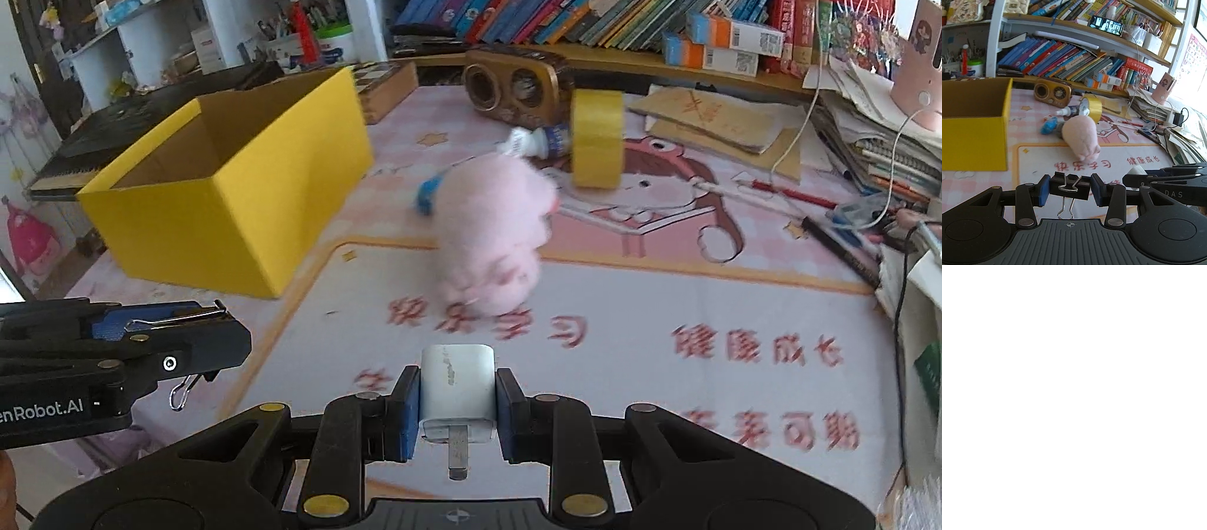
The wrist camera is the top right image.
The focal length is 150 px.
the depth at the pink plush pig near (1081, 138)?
~31.6 centimeters
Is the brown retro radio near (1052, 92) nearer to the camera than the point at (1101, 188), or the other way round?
the point at (1101, 188)
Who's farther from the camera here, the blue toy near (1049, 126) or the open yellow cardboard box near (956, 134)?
the blue toy
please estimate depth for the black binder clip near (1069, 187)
~12.8 centimeters
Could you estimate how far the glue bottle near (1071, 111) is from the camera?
~49.5 centimeters
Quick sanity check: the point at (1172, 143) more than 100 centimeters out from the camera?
nope
